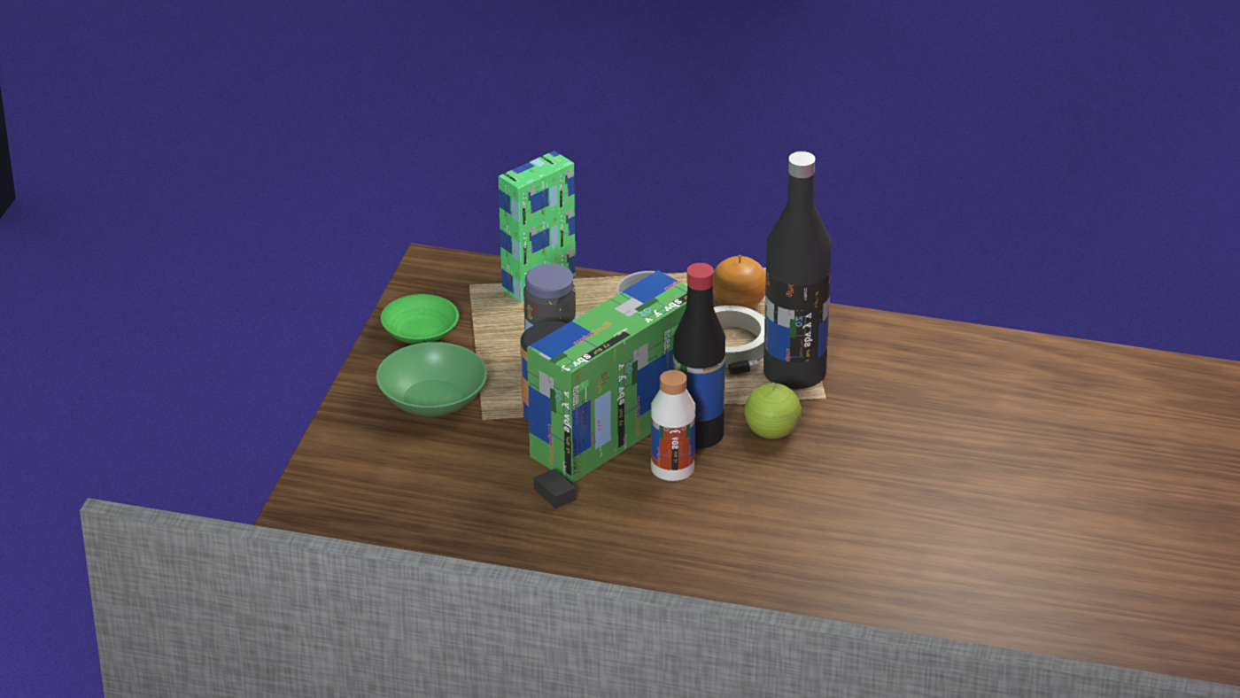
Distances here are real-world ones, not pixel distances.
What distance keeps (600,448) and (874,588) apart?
37.5 cm

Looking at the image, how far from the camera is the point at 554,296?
3.769 m

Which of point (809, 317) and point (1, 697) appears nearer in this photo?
point (809, 317)

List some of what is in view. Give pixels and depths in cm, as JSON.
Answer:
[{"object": "bottle", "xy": [797, 285], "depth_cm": 373.3}, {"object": "bowl", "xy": [431, 378], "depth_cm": 383.6}]

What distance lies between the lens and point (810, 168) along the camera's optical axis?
3670 mm

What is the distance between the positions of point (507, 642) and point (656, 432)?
622 millimetres

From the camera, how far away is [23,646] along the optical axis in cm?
487.4

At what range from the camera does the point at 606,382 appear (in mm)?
3642

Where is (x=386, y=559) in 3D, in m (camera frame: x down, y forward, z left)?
(0.201, 3.058, 0.223)

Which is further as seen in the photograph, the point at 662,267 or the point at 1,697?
the point at 662,267

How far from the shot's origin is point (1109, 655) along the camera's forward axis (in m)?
3.434

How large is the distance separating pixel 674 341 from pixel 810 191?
0.769ft

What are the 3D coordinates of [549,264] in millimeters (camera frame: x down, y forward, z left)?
(-100, 3805, 84)

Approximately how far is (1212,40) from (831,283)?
1158 mm

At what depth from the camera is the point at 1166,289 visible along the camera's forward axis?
5.630 meters

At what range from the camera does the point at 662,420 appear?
363.5 cm

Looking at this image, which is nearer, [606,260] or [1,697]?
[1,697]

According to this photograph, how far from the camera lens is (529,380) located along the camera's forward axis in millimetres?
3650
